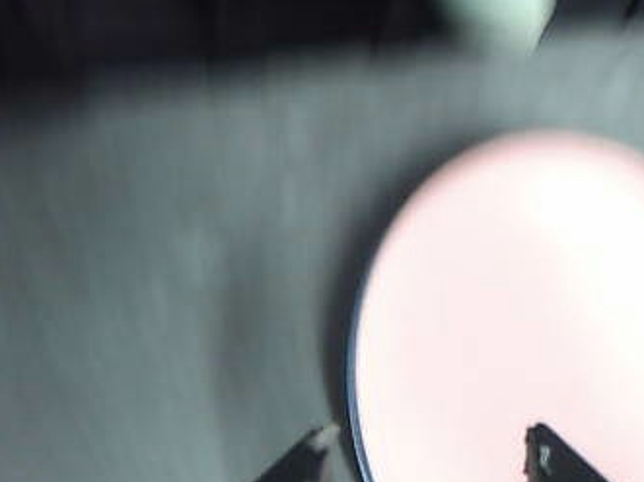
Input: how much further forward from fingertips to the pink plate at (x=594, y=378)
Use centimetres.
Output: about 22.5 centimetres
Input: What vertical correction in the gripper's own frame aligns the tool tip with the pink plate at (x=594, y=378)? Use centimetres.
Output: down by 11.3 centimetres
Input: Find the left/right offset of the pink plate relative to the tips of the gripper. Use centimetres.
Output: right by 6.8 centimetres
